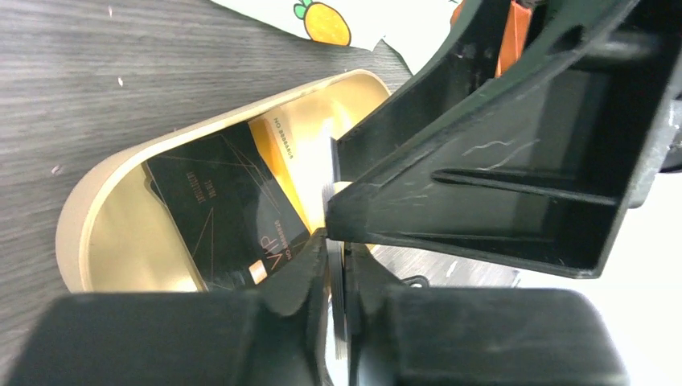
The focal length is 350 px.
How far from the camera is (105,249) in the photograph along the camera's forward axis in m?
0.134

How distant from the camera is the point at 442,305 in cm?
3.3

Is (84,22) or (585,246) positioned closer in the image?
(585,246)

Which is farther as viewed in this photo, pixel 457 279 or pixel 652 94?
pixel 457 279

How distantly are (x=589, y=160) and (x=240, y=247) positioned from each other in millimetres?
147

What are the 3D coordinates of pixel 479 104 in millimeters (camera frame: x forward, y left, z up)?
(93, -37, 24)

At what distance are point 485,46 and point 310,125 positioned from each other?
0.102 meters

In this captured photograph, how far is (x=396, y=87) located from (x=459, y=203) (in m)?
0.225

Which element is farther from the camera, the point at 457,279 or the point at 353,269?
the point at 457,279

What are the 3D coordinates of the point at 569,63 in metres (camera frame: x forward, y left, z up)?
(0.082, -0.055, 0.031)

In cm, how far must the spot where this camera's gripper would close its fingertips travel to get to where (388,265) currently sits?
16.4

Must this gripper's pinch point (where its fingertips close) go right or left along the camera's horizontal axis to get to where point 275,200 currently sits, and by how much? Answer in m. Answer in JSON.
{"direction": "left", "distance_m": 0.033}

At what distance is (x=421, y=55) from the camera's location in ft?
1.095

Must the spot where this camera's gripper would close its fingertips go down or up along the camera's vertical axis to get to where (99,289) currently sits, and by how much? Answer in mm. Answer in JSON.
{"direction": "down", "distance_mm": 18}

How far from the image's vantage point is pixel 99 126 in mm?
135

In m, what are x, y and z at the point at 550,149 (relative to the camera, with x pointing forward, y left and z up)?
(0.098, -0.060, 0.013)

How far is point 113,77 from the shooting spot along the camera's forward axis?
0.453 ft

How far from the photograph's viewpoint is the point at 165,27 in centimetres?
15.3

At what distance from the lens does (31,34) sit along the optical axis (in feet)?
0.390

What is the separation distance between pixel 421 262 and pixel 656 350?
0.542 m

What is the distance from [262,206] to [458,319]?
160 mm

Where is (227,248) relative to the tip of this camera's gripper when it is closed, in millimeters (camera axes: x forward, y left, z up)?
(18, 52, -8)

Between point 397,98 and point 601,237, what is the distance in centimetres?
9.1

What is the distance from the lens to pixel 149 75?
14.8 cm

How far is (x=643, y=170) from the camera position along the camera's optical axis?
10.0cm

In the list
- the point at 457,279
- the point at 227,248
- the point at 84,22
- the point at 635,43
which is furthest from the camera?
the point at 457,279

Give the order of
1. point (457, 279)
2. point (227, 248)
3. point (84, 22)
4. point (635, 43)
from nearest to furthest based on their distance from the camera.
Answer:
point (635, 43)
point (84, 22)
point (227, 248)
point (457, 279)
